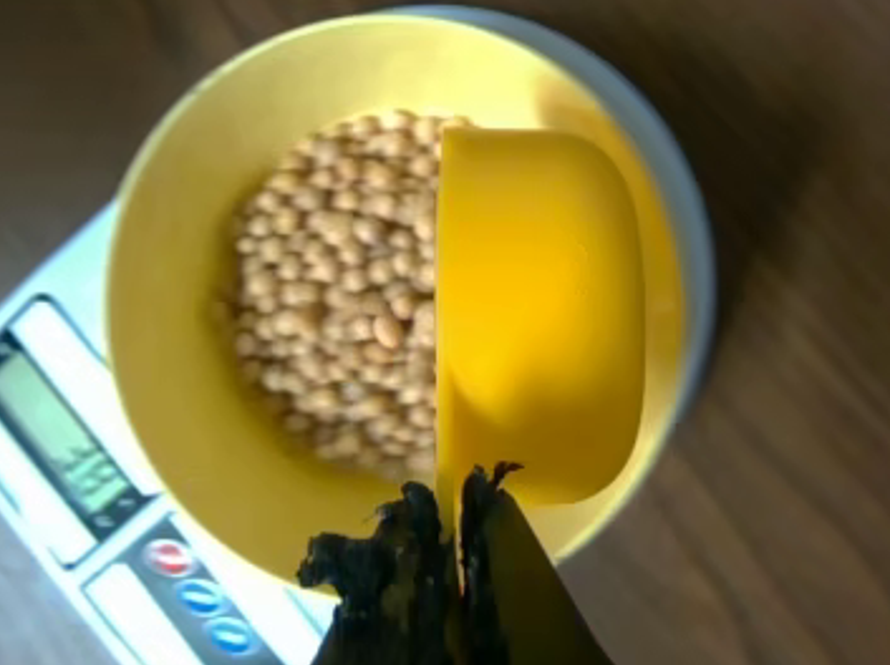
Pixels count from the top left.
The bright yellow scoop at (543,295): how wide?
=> Around 29 millimeters
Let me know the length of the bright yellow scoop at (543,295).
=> Around 54 millimeters
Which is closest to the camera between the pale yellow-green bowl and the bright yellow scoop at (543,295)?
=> The bright yellow scoop
